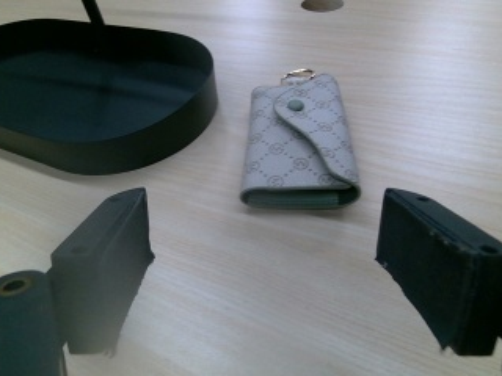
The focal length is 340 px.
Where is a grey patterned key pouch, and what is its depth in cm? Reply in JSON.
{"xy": [301, 141], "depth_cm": 19.9}
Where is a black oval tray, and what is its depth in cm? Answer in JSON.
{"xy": [137, 154], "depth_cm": 22.3}
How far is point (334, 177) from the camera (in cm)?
17.7
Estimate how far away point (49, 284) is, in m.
0.063
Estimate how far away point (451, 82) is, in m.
0.265
